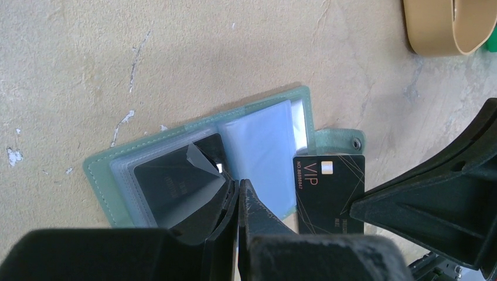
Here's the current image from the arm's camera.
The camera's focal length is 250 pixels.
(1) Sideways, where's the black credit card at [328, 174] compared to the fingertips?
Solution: right 68 millimeters
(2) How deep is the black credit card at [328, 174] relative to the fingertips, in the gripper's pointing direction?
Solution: 34 millimeters
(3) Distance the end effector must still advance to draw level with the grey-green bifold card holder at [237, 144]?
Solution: 31 millimeters
